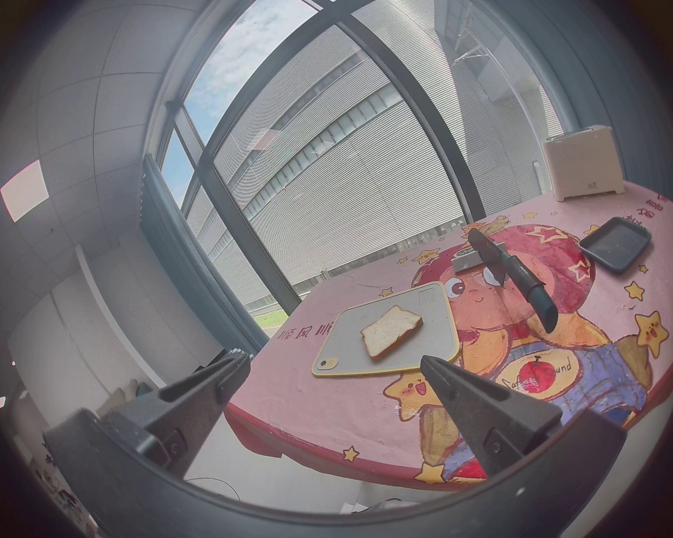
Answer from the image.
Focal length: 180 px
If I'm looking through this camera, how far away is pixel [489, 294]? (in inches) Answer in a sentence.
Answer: It's 8.9 in away.
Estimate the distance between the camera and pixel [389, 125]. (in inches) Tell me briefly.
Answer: Maybe 27.3 in.
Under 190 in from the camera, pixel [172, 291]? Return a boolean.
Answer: True
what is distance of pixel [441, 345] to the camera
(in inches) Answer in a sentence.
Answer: The depth is 8.1 in.
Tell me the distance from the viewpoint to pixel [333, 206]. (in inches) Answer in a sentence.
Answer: Its depth is about 39.8 in.
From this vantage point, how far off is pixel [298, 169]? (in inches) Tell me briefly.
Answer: Close to 38.2 in.
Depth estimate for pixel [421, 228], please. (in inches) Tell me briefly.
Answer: 35.0 in or so.
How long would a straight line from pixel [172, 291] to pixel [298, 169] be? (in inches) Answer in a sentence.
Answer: It's about 98.4 in.
